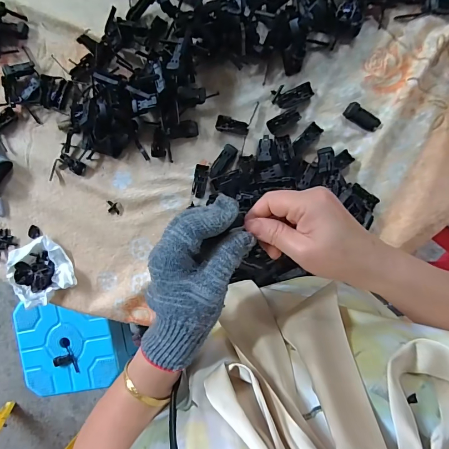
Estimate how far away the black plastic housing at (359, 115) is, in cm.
45.9
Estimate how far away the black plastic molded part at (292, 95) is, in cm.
46.9
